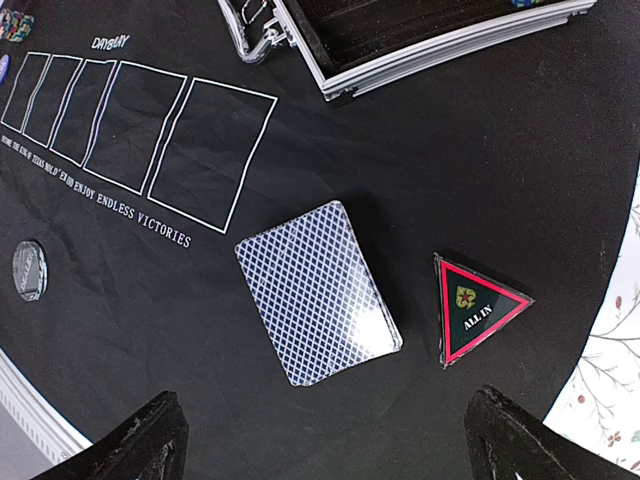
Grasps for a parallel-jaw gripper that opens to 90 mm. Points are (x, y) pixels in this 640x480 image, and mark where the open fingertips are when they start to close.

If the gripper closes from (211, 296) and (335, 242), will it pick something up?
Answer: No

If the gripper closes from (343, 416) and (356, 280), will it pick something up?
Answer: No

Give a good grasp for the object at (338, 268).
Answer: [[258, 315], [389, 256]]

